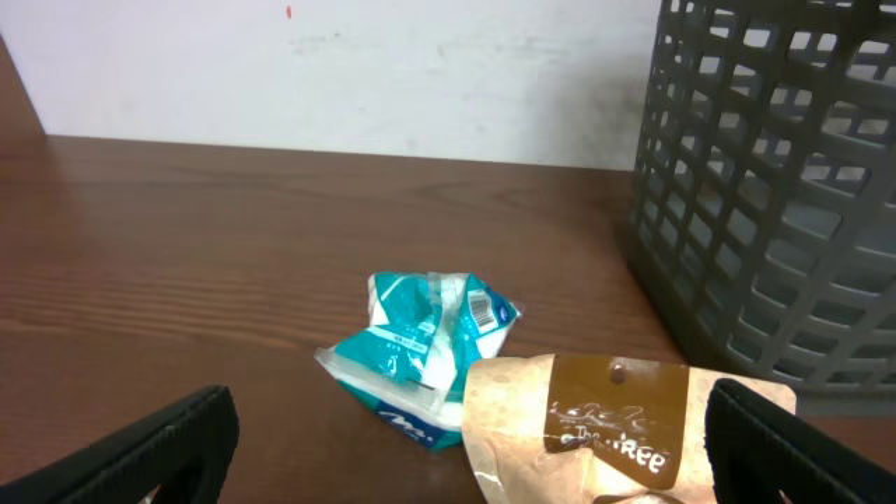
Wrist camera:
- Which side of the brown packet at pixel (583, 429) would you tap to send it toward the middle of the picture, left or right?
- Right
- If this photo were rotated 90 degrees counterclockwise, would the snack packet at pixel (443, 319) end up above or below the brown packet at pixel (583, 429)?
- Below
